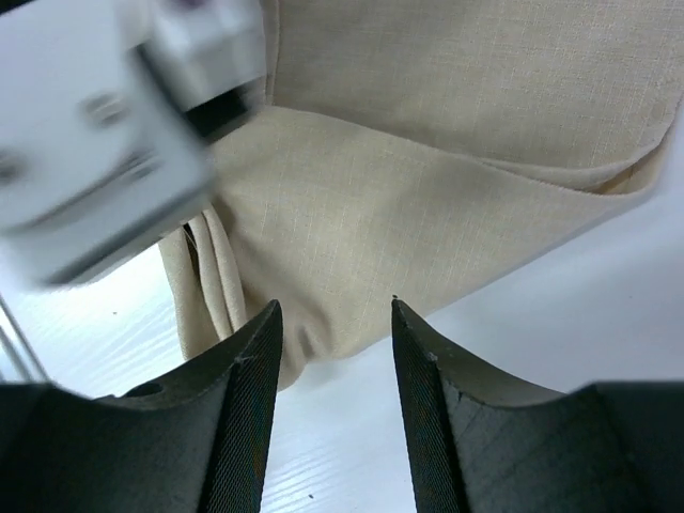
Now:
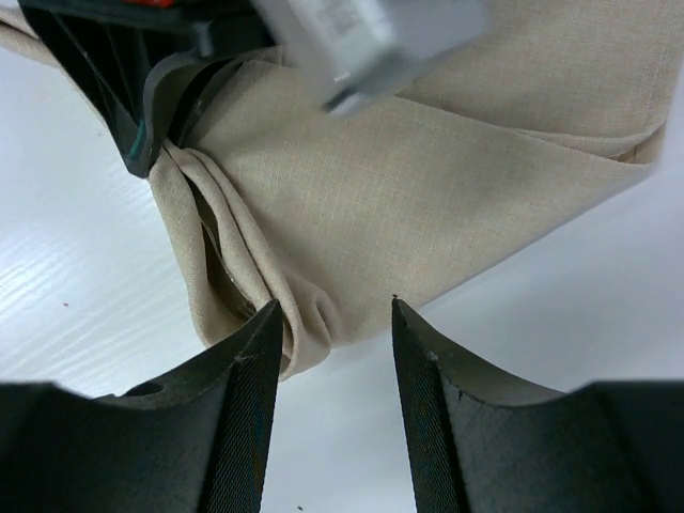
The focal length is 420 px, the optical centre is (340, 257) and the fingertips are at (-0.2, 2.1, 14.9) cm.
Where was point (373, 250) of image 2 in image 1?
[355, 274]
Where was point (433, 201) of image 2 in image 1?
[407, 229]
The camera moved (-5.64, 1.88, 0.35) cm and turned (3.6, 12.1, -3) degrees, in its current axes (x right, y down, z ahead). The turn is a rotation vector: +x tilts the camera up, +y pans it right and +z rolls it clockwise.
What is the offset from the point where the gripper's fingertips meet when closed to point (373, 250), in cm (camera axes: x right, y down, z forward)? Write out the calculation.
Match in image 1: (355, 274)
Lens distortion: small
Corrected for the turn = (355, 274) rotated by (-3.6, -12.1, 3) degrees = (264, 300)
Parallax in x = 264 - 373 = -109 px
Pixels from centre = 264 - 340 = -76 px
Depth = (focal length × move right - pixels from centre × move ahead) / parallax = (420 × (-5.64) - (-76) × 0.35) / (-109) = (-2368.8 - (-26.6)) / (-109) = -2342.2 / (-109) = 21.5 cm
Right of the camera = (x - centre x) × depth / focal length = (373 - 340) × 21.5 / 420 = 1.7 cm
Down from the camera = (y - centre y) × depth / focal length = (250 - 257) × 21.5 / 420 = -0.4 cm
Offset = (right, down, depth) - fingertips = (1.7, -0.4, 21.5) - (-0.2, 2.1, 14.9) = (1.9, -2.5, 6.6) cm
Would the fingertips close on that exact spot? no
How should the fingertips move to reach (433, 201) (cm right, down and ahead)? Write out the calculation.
Match in image 1: (407, 229)
Lens distortion: small
Corrected for the turn = (407, 229) rotated by (-3.6, -12.1, 3) degrees = (318, 257)
Parallax in x = 318 - 433 = -115 px
Pixels from centre = 318 - 340 = -22 px
Depth = (focal length × move right - pixels from centre × move ahead) / parallax = (420 × (-5.64) - (-22) × 0.35) / (-115) = (-2368.8 - (-7.7)) / (-115) = -2361.1 / (-115) = 20.5 cm
Right of the camera = (x - centre x) × depth / focal length = (433 - 340) × 20.5 / 420 = 4.5 cm
Down from the camera = (y - centre y) × depth / focal length = (201 - 257) × 20.5 / 420 = -2.7 cm
Offset = (right, down, depth) - fingertips = (4.5, -2.7, 20.5) - (-0.2, 2.1, 14.9) = (4.7, -4.8, 5.6) cm
Would the fingertips close on that exact spot? no
